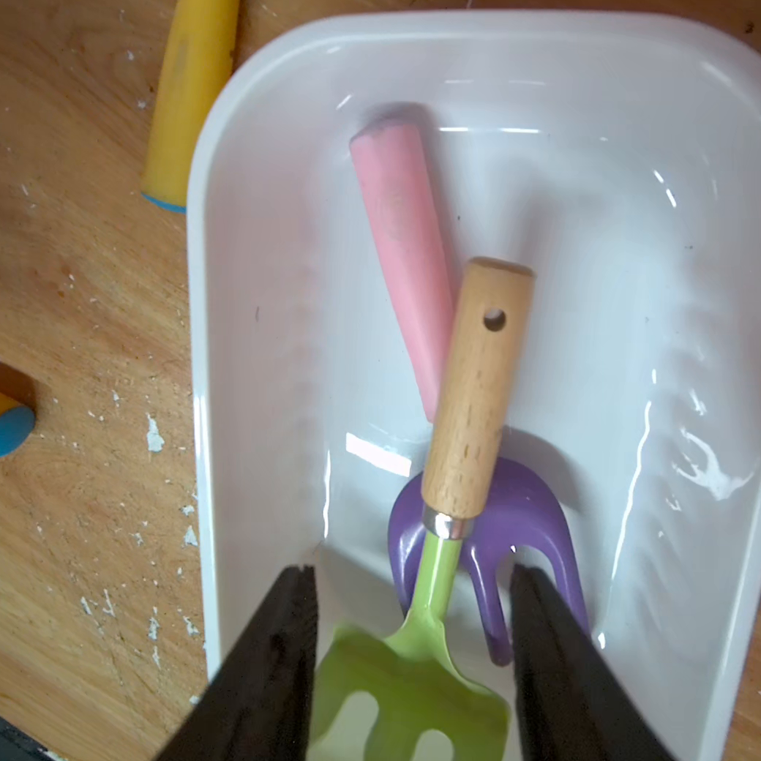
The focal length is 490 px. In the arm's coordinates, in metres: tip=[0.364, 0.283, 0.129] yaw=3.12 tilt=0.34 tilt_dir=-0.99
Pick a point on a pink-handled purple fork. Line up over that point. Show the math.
Pink-handled purple fork: pixel (405, 248)
Where the gripper would land: (468, 455)
Offset right in the picture ≈ -0.026 m
Offset up in the picture ≈ 0.059 m
Picture right, in the arm's axes = (cos(yaw), sin(yaw)) = (cos(3.12), sin(3.12)) = (-1.000, 0.022)
Picture up, in the arm's axes = (-sin(yaw), cos(yaw)) = (-0.022, -1.000)
Move = offset right × picture right + offset up × picture up = -0.026 × (-1.000, 0.022) + 0.059 × (-0.022, -1.000) = (0.025, -0.060) m
New position = tip + move = (0.364, 0.283) + (0.025, -0.060) = (0.389, 0.223) m
Length of the move = √(0.025² + (-0.060)²) = 0.065 m
Lined up before moving (within 0.02 m)? 0.065 ≥ 0.02, so no
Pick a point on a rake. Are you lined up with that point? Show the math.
Rake: pixel (477, 384)
Where the gripper would land: (468, 455)
Offset right in the picture ≈ 0.002 m
Offset up in the picture ≈ 0.022 m
Picture right, in the arm's axes = (cos(yaw), sin(yaw)) = (cos(3.12), sin(3.12)) = (-1.000, 0.022)
Picture up, in the arm's axes = (-sin(yaw), cos(yaw)) = (-0.022, -1.000)
Move = offset right × picture right + offset up × picture up = 0.002 × (-1.000, 0.022) + 0.022 × (-0.022, -1.000) = (-0.002, -0.022) m
New position = tip + move = (0.364, 0.283) + (-0.002, -0.022) = (0.362, 0.261) m
Length of the move = √((-0.002)² + (-0.022)²) = 0.022 m
Lined up (within 0.02 m)? 0.022 ≥ 0.02, so no
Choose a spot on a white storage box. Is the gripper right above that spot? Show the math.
White storage box: pixel (223, 271)
Where the gripper would land: (468, 455)
Offset right in the picture ≈ -0.079 m
Offset up in the picture ≈ 0.052 m
Picture right, in the arm's axes = (cos(yaw), sin(yaw)) = (cos(3.12), sin(3.12)) = (-1.000, 0.022)
Picture up, in the arm's axes = (-sin(yaw), cos(yaw)) = (-0.022, -1.000)
Move = offset right × picture right + offset up × picture up = -0.079 × (-1.000, 0.022) + 0.052 × (-0.022, -1.000) = (0.078, -0.054) m
New position = tip + move = (0.364, 0.283) + (0.078, -0.054) = (0.442, 0.229) m
Length of the move = √(0.078² + (-0.054)²) = 0.095 m
Lined up (within 0.02 m)? 0.095 ≥ 0.02, so no
